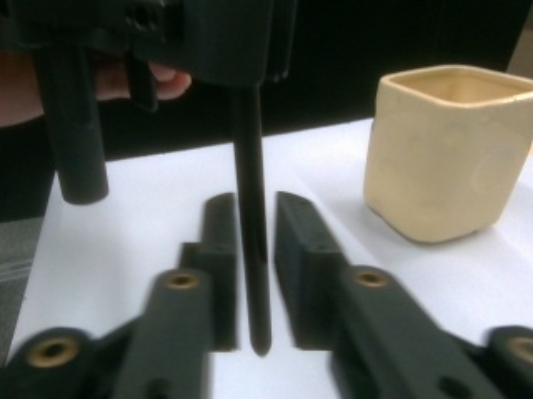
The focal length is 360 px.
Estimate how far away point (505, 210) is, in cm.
30.3
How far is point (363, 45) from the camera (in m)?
0.941
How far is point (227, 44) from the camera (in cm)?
7.5
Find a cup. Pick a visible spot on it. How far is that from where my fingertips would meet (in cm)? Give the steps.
Where the fingertips would meet: at (251, 220), depth ≈ 11.2 cm
Cup: at (460, 112), depth ≈ 21.3 cm
Forward = object depth - fingertip depth = 21.3 - 11.2 = 10.1 cm
Right of the fingertips ≈ 13.2 cm
Down from the fingertips ≈ -5.8 cm
Straight-line distance = sqrt(forward^2 + right^2 + down^2) = sqrt(10.1^2 + 13.2^2 + (-5.8)^2) = 17.6 cm
